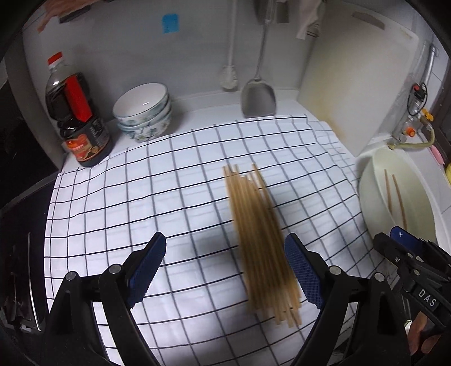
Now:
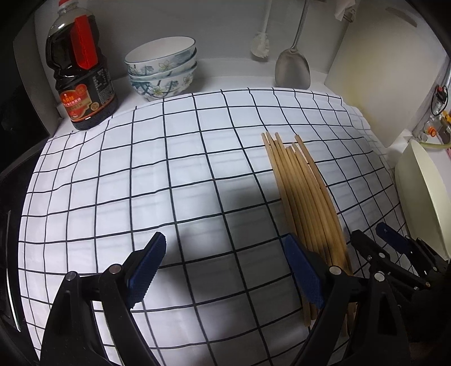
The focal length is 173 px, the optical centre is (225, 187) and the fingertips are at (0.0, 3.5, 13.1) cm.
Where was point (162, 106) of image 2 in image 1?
[147, 148]
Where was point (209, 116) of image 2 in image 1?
[182, 155]
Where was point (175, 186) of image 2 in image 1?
[158, 214]
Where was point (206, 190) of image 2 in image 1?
[179, 216]
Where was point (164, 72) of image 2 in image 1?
[144, 123]
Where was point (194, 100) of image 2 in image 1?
[171, 142]
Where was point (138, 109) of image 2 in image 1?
[129, 151]
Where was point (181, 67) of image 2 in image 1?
[158, 117]
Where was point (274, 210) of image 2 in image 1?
[227, 228]
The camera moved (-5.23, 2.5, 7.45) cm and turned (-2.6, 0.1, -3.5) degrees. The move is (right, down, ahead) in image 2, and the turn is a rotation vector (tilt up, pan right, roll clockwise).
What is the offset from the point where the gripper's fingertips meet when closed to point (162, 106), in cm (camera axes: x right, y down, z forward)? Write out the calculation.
In image 1: (147, 148)
Lens distortion: too large to triangulate
Depth ≈ 22.6 cm
Right of the camera ≈ -9.4 cm
Down from the camera ≈ -12.2 cm
From the fingertips = (right, down, depth) - fingertips = (-9.4, -12.2, 22.6) - (0.0, 3.5, 13.1) = (-9.4, -15.7, 9.5) cm
Between the fingers? no
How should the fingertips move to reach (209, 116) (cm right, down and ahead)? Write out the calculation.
In image 1: (182, 155)
Lens distortion: too large to triangulate
Depth ≈ 23.2 cm
Right of the camera ≈ -2.3 cm
Down from the camera ≈ -10.2 cm
From the fingertips = (right, down, depth) - fingertips = (-2.3, -10.2, 23.2) - (0.0, 3.5, 13.1) = (-2.3, -13.7, 10.1) cm
Between the fingers? no
